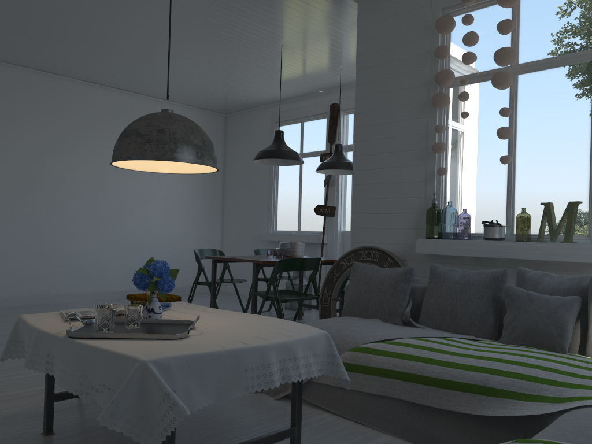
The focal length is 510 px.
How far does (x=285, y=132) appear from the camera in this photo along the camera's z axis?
9.48m

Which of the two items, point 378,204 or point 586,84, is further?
point 378,204

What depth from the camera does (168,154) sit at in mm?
2641

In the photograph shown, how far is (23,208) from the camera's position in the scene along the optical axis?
791cm

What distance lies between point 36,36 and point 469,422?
6737 millimetres

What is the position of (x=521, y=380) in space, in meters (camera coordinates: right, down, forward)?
(1.22, 0.80, 2.76)

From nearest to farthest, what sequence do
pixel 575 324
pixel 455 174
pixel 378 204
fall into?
1. pixel 575 324
2. pixel 455 174
3. pixel 378 204

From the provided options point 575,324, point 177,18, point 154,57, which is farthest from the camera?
point 154,57

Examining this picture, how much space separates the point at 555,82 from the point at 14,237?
7503mm

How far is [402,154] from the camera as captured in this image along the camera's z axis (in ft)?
16.0

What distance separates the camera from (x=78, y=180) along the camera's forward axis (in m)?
8.51

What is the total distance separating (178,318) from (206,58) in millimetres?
5173

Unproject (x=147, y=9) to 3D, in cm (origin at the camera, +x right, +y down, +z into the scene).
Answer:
(-165, -246, 568)

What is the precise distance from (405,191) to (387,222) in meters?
0.36

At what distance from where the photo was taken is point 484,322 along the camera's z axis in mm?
3671

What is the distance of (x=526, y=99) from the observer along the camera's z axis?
4160mm

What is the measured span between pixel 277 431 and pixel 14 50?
22.7ft

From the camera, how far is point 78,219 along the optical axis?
8.51 metres

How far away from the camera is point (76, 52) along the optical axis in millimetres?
7173

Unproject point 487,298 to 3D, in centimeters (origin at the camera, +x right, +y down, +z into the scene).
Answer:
(139, 49, 373)

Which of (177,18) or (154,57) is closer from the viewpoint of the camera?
(177,18)

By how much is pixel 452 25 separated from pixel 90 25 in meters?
4.28

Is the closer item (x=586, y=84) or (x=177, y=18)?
(x=586, y=84)
